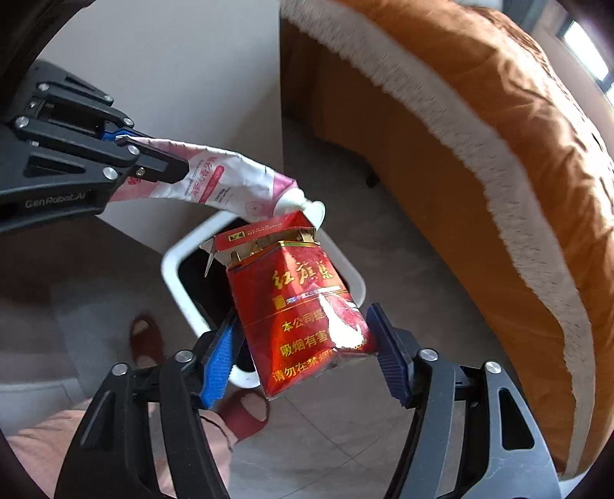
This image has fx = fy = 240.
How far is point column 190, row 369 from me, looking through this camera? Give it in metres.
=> 0.067 metres
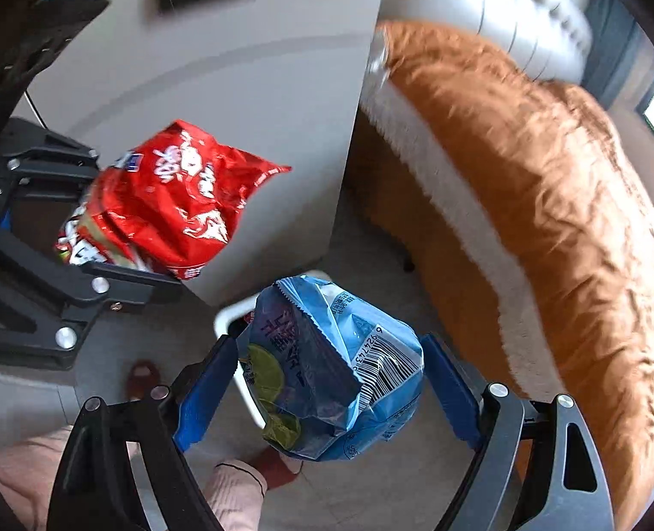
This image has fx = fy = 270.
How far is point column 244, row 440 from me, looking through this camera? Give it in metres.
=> 0.556 metres
